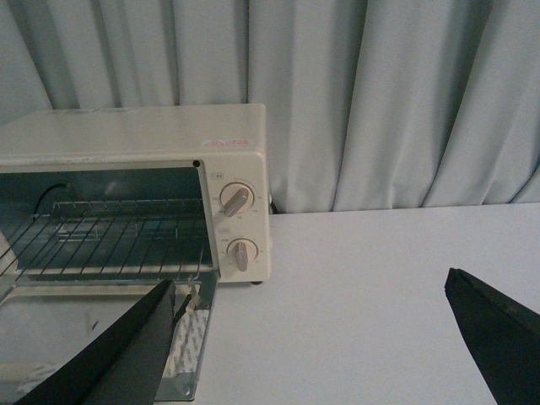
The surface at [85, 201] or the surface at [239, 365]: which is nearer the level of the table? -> It's the surface at [239, 365].
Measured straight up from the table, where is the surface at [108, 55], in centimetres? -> It's 27.5 cm up.
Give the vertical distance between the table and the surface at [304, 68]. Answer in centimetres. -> Its height is 25.2 cm.
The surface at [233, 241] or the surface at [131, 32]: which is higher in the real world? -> The surface at [131, 32] is higher.
